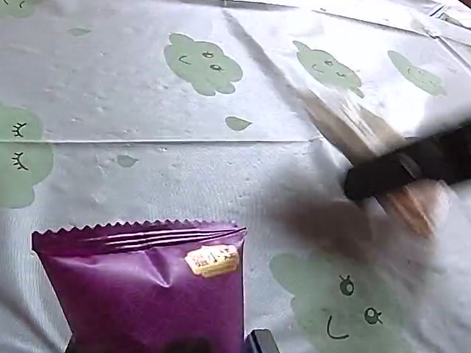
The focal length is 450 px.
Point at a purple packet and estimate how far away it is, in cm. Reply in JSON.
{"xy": [155, 318], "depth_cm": 9.3}
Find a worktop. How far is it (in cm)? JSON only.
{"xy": [108, 123], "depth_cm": 19.3}
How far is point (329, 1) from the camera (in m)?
0.373
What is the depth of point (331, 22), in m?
0.333
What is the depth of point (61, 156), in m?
0.173
